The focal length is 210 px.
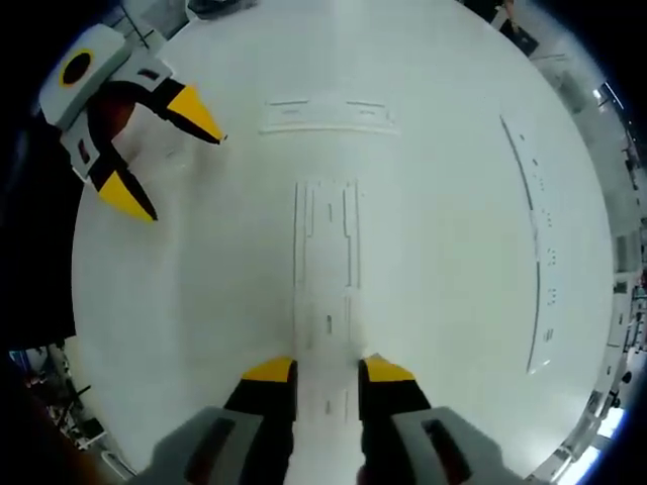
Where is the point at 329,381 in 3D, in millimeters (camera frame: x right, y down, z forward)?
(2, 81, 123)

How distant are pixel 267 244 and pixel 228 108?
133mm

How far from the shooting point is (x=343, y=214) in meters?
0.132

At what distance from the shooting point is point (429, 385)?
123mm

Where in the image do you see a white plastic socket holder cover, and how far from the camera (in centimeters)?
[327, 263], 13.0 centimeters

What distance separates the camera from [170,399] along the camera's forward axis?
0.382 feet

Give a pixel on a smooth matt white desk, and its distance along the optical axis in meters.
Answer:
[456,253], 0.132 meters

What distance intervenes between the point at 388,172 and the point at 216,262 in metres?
0.132

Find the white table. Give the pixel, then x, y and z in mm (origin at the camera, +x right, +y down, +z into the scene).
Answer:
(445, 201), at (88, -41, 135)

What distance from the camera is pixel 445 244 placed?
0.434ft

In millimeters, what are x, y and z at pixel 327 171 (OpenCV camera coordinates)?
(1, -58, 135)

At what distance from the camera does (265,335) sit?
12.5 centimetres

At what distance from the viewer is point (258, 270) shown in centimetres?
12.9

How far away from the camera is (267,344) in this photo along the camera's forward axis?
124 mm

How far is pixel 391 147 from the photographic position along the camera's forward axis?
0.453ft

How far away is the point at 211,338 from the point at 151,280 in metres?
0.070

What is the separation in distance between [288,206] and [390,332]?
10.4 centimetres
